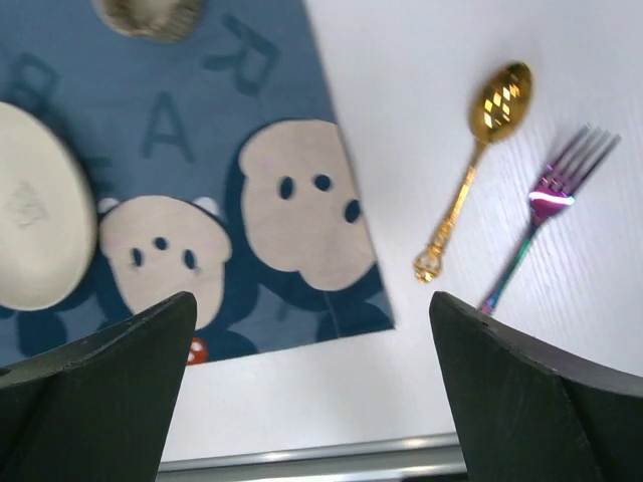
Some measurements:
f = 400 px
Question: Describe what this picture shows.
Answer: A gripper's two black fingers are open above a white surface with a gold spoon, a multicolored metallic fork, and a dark blue cloth printed with pale cartoon faces, on which a whitish round dish sits at the left edge.

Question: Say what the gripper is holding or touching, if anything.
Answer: Nothing

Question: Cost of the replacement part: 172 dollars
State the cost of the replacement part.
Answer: 172 dollars

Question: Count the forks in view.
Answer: One

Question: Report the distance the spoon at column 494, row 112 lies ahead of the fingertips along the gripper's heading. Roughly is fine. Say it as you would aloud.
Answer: Fifteen centimetres.

